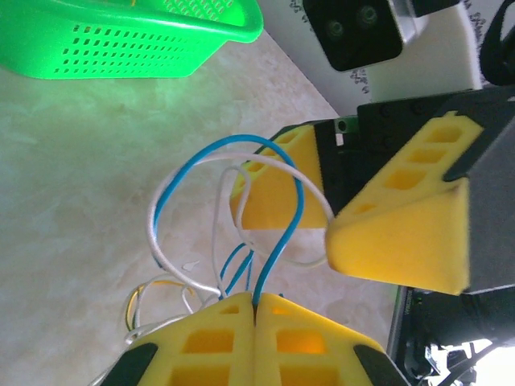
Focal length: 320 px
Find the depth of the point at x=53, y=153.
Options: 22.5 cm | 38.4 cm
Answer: 22.5 cm
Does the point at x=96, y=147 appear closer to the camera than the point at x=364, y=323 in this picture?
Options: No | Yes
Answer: Yes
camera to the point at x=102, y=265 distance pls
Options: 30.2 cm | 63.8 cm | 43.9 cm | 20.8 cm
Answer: 20.8 cm
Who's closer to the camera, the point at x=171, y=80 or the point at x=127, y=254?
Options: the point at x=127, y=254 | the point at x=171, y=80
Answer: the point at x=127, y=254
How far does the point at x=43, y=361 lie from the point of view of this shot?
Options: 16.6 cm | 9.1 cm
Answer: 16.6 cm
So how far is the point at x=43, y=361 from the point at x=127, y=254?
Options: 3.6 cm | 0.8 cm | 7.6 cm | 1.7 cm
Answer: 7.6 cm
